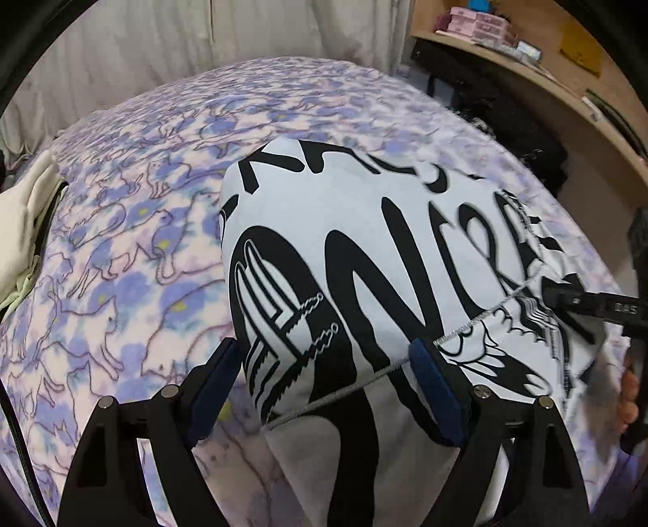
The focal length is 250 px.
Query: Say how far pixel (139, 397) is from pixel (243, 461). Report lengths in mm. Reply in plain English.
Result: That's roughly 93 millimetres.
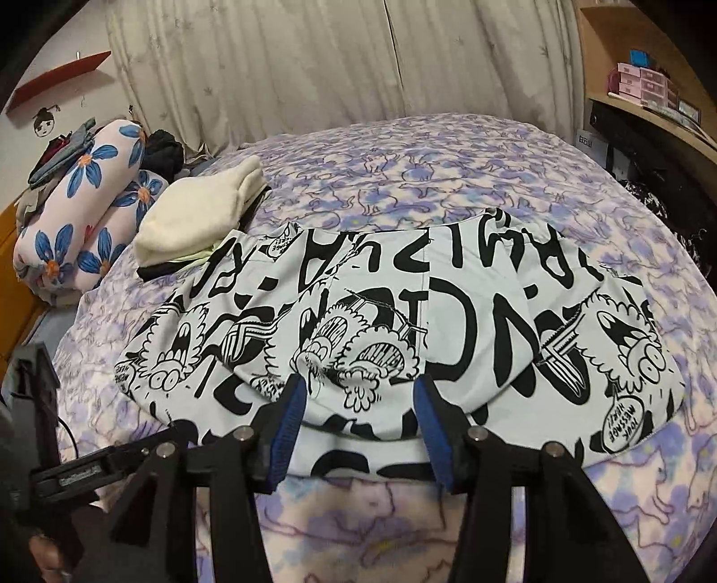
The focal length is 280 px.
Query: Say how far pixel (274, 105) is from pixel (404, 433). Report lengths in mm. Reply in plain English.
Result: That's roughly 1486 millimetres.
